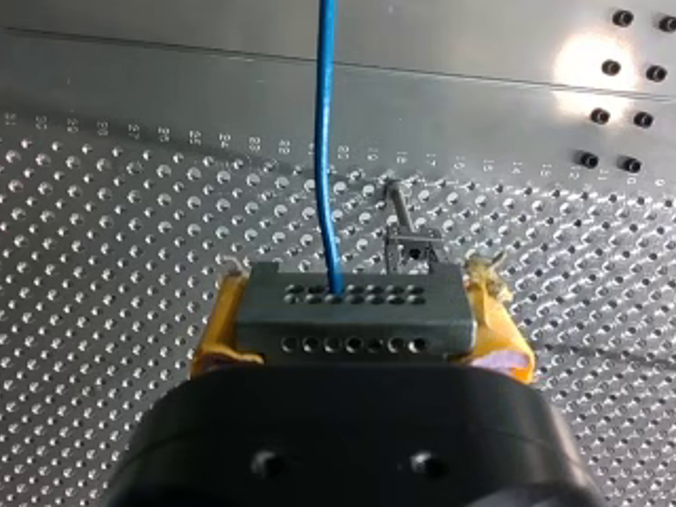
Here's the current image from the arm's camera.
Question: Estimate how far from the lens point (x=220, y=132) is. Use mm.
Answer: Somewhere near 455 mm.

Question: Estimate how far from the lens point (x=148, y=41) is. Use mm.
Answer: Somewhere near 435 mm.

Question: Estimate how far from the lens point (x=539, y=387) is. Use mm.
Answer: Somewhere near 523 mm.

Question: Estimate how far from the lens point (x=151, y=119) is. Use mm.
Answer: Somewhere near 453 mm.

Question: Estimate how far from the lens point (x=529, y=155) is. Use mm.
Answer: Somewhere near 454 mm.

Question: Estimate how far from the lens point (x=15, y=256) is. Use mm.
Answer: Somewhere near 492 mm.

